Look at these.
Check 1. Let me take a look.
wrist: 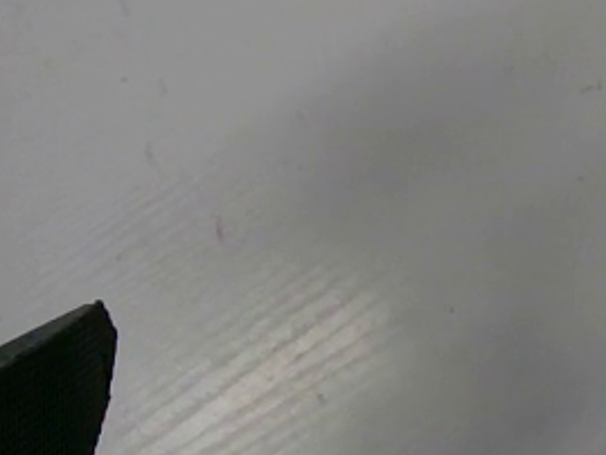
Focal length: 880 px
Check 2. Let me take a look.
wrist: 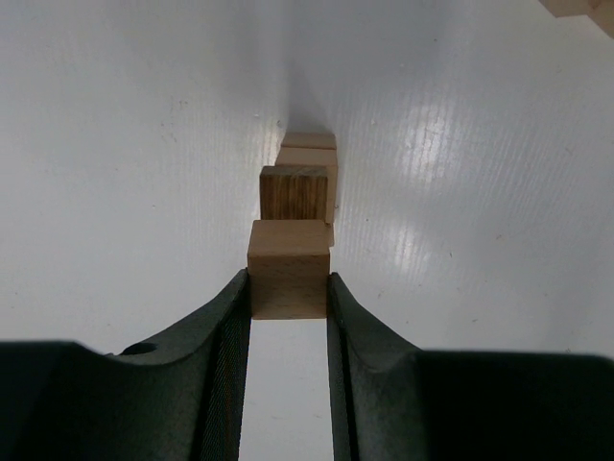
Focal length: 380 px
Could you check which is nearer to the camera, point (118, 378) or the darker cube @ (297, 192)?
point (118, 378)

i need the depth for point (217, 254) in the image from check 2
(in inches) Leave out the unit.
11

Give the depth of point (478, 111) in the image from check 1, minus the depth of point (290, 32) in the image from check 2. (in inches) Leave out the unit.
4

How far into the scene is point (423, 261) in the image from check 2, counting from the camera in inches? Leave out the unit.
10

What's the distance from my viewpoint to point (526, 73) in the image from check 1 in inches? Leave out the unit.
12

